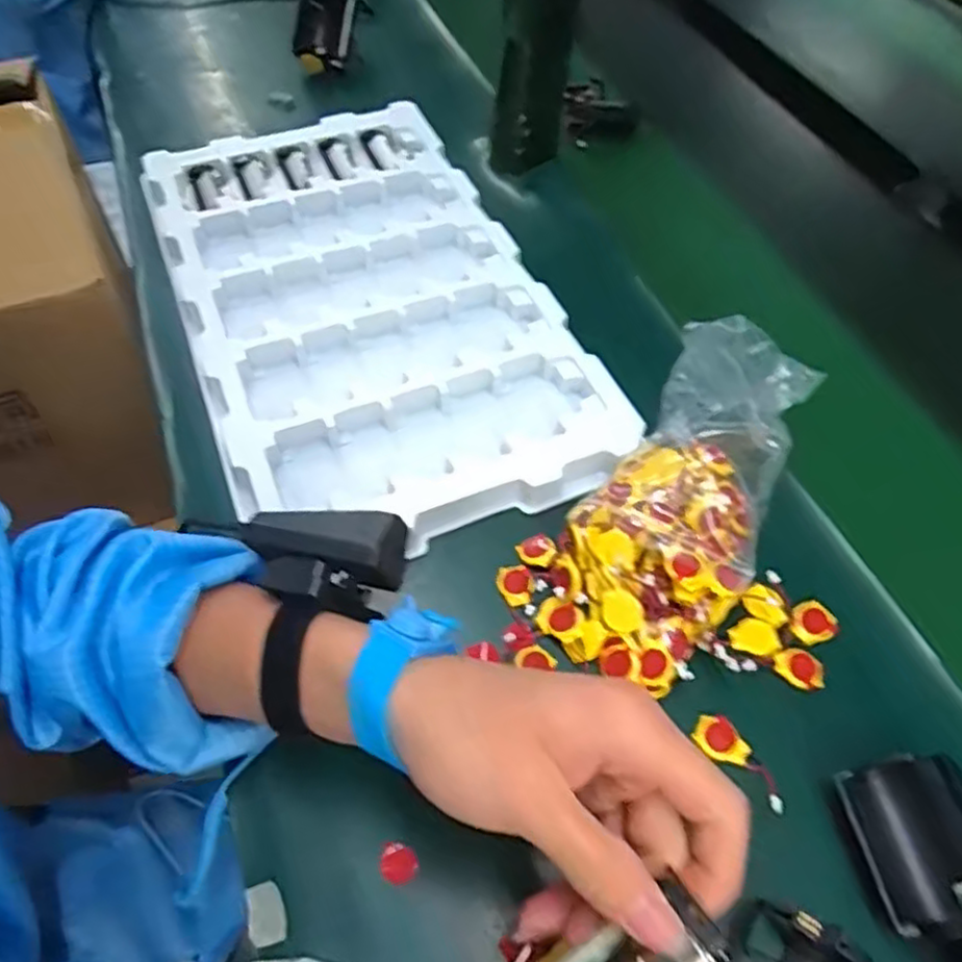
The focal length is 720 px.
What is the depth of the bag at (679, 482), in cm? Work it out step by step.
Edges: (779, 346), (586, 660)
Physical size ~ 20.7 cm
Size in pixels = sqrt((779 - 586)**2 + (660 - 346)**2) = 369 px
Distance = focal length * physical size / size in pixels = 720 * 20.7 / 369 = 40.4 cm
